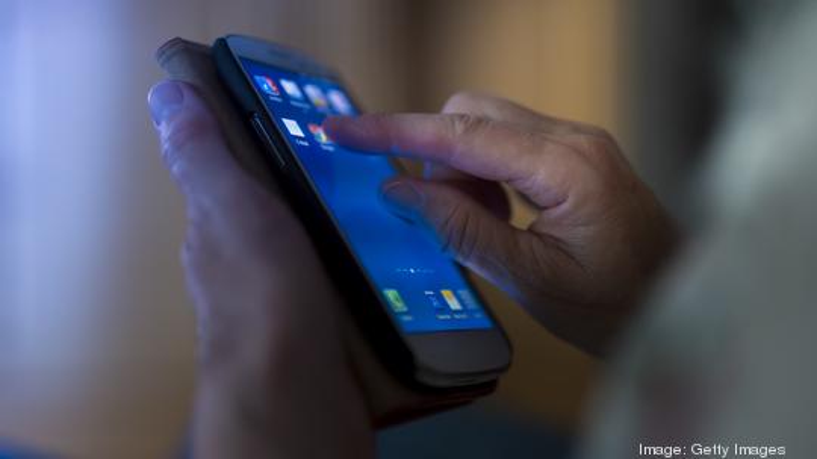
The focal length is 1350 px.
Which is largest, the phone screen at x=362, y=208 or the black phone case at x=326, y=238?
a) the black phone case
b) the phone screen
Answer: a) the black phone case
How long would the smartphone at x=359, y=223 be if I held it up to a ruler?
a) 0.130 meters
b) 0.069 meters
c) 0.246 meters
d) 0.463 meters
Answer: a) 0.130 meters
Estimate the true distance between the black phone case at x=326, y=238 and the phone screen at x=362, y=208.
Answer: 0.026 meters
